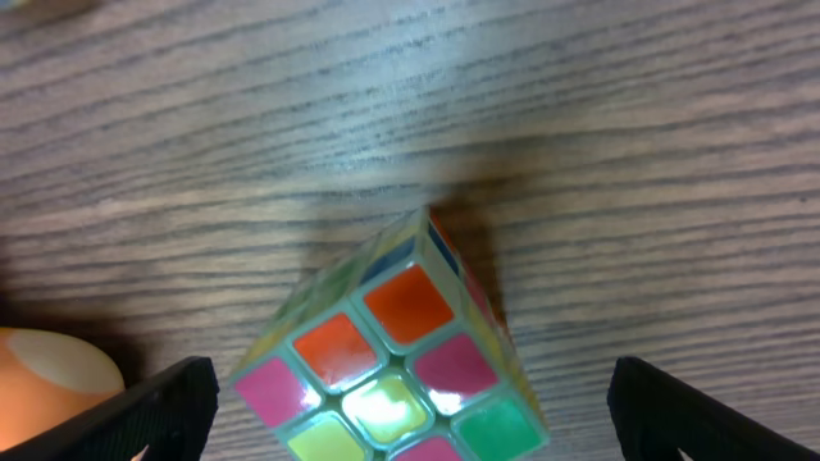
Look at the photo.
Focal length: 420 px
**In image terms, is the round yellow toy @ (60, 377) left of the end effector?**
Yes

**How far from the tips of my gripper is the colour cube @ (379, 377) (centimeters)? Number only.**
0.6

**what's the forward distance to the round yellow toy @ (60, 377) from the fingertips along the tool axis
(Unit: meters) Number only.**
0.025

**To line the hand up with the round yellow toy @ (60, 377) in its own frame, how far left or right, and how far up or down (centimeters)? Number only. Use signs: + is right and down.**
(-10.8, 2.5)

